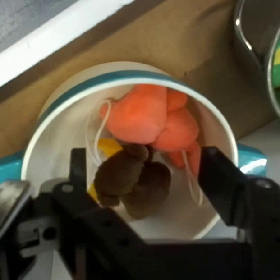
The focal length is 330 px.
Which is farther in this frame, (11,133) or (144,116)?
(11,133)

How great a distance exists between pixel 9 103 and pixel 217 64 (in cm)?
14.8

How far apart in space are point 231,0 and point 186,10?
0.029m

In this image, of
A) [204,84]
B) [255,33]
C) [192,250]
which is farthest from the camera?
[204,84]

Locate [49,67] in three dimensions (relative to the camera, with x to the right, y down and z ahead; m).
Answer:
(-0.061, -0.049, 0.214)

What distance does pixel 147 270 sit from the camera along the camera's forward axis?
0.074 m

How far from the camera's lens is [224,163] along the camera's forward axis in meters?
0.144

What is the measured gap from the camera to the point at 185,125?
0.214m

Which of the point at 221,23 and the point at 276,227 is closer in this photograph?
the point at 276,227

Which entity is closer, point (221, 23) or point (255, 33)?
point (255, 33)

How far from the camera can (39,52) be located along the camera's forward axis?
140 millimetres

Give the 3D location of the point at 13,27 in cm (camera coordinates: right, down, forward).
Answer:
(-25.3, -22.8, 63.0)

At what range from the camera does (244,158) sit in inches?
8.36

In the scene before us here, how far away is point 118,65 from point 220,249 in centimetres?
14.3

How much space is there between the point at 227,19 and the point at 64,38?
0.125 meters

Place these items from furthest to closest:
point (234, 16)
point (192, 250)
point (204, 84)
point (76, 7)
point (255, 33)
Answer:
1. point (204, 84)
2. point (234, 16)
3. point (255, 33)
4. point (76, 7)
5. point (192, 250)

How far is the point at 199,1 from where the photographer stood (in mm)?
213

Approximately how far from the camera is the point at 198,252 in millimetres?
92

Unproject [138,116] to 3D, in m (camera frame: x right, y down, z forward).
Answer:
(-0.001, -0.014, 0.202)

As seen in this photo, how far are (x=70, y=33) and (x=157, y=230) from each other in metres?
0.143

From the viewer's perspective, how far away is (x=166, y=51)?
0.225 meters

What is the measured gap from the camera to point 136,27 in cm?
21.3

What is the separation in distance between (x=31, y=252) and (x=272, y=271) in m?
0.070
